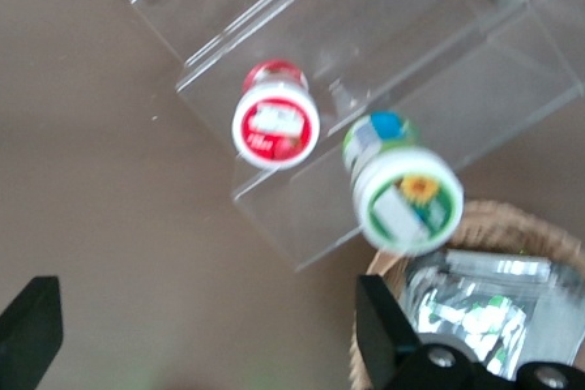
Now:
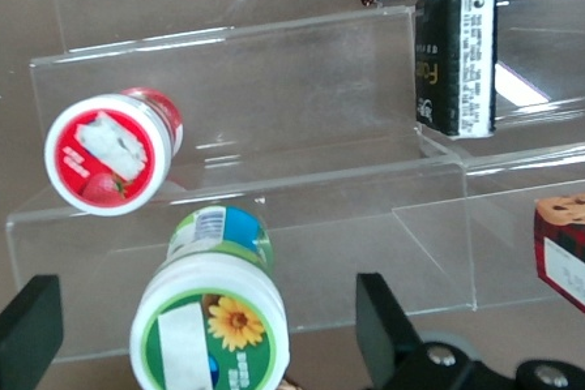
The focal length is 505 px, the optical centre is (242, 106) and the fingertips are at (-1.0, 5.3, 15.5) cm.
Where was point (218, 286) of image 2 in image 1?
[397, 171]
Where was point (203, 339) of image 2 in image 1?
[405, 205]
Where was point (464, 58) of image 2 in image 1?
out of view
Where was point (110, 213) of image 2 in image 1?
[298, 160]
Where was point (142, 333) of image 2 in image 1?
[367, 219]
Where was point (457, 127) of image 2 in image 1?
out of view
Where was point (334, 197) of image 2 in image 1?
[439, 67]
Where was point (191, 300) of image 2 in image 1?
[386, 188]
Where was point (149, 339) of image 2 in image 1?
[373, 220]
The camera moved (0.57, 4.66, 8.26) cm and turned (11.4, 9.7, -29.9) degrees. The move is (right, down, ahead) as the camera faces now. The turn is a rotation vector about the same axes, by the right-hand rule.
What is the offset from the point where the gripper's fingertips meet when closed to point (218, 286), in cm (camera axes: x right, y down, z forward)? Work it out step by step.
Match in image 1: (397, 171)
Lens distortion: small
Without the rotation = (397, 171) rotated by (-11.4, -9.7, 29.9) degrees = (237, 320)
Disparity in y = 320 - 286 = 34 px
Pixels from centre = 320 - 106 = 214 px
Depth = (focal length * move down - pixels from centre * move ahead) / disparity = (505 * 4.66 - 214 * 8.26) / 34 = (2353.3 - 1767.64) / 34 = 585.66 / 34 = 17.2 cm
Right of the camera = (x - centre x) * depth / focal length = (218 - 242) * 17.2 / 505 = -0.8 cm
Down from the camera = (y - centre y) * depth / focal length = (286 - 106) * 17.2 / 505 = 6.1 cm
Offset = (right, down, depth) - fingertips = (-0.8, 6.1, 17.2) - (-1.0, 5.3, 15.5) = (0.2, 0.8, 1.7) cm
Would closing now pinch that exact spot? maybe
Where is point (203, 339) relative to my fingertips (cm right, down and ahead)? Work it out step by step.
Match in image 1: (405, 205)
Lens distortion: small, but the shift is too small to rely on once the turn is undone
Estimated depth ~ 16.7 cm
Right of the camera = (x - centre x) * depth / focal length = (203 - 242) * 16.7 / 505 = -1.3 cm
Down from the camera = (y - centre y) * depth / focal length = (339 - 106) * 16.7 / 505 = 7.7 cm
Offset = (right, down, depth) - fingertips = (-1.3, 7.7, 16.7) - (-1.0, 5.3, 15.5) = (-0.3, 2.4, 1.2) cm
Would closing now pinch that exact spot? no
